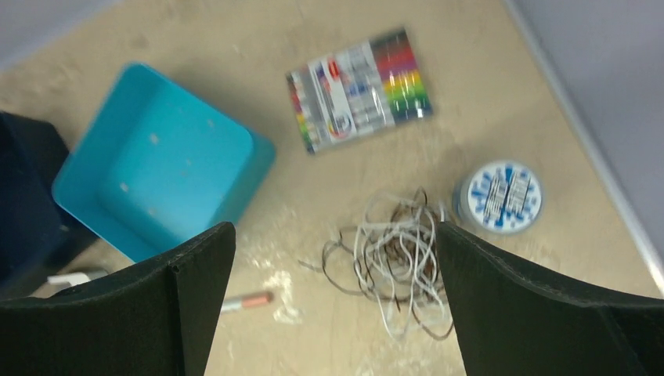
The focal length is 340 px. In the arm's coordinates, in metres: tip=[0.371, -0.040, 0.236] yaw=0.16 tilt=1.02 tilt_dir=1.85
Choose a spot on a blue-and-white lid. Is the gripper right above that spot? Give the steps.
Blue-and-white lid: pixel (506, 196)
Spot straight below the gripper: (376, 229)
Gap right in the image: about 0.114 m
Gap up in the image: about 0.027 m
Image right, in the arm's axes = (cos(yaw), sin(yaw)) = (cos(0.16), sin(0.16)) = (0.987, 0.159)
Image up, in the arm's axes = (-sin(yaw), cos(yaw)) = (-0.159, 0.987)
Move = gap right * image right + gap up * image up = 0.114 * (0.987, 0.159) + 0.027 * (-0.159, 0.987) = (0.108, 0.045) m
New position = tip + move = (0.371, -0.040) + (0.108, 0.045) = (0.479, 0.005) m
Distance to move = sqrt(0.108^2 + 0.045^2) = 0.117 m
Lined up (within 0.02 m)? 0.117 >= 0.02, so no
